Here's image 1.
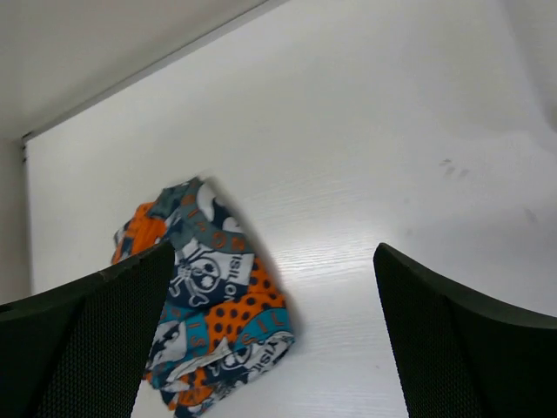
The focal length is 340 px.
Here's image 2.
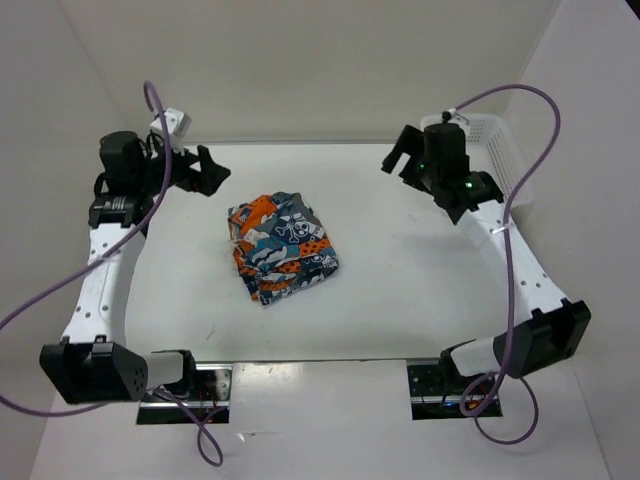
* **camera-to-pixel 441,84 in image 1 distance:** 38.8 centimetres.
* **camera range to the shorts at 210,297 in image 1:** 43.7 centimetres.
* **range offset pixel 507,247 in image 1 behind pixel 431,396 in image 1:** 25.7 centimetres.
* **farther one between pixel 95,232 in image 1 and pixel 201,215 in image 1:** Pixel 95,232 in image 1.
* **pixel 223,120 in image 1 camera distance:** 51.9 centimetres.
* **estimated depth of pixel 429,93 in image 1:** 39.3 centimetres.
